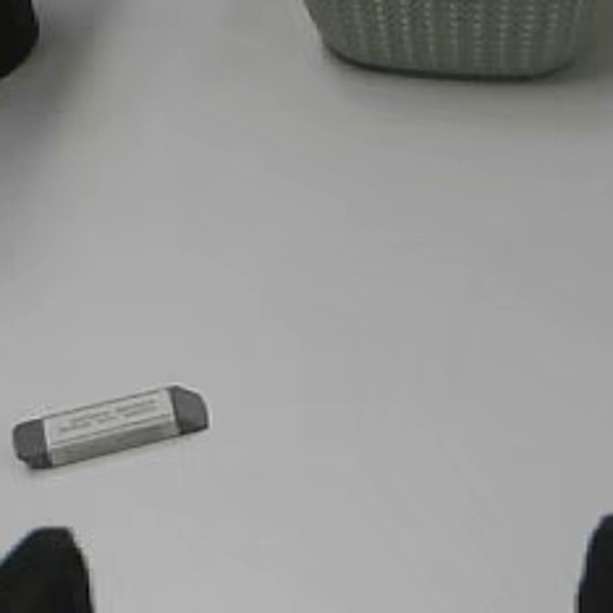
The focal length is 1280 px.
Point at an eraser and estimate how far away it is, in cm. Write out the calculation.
Position in the image: (127, 423)
Opposite edges: (17, 451), (202, 403)
Size in the image = sqrt((202 - 17)^2 + (451 - 403)^2) = 191 px
Actual size ≈ 6.3 cm
Distance from the camera = focal length * actual size / size in the image = 1280 * 6.3 / 191 = 42.2 cm
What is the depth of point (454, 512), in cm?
41.3
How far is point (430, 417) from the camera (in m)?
0.437
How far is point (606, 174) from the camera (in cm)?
50.8
